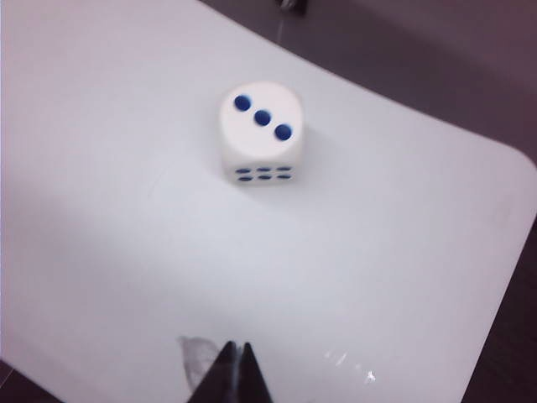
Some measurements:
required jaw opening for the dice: 7.9 cm
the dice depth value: 36.0 cm
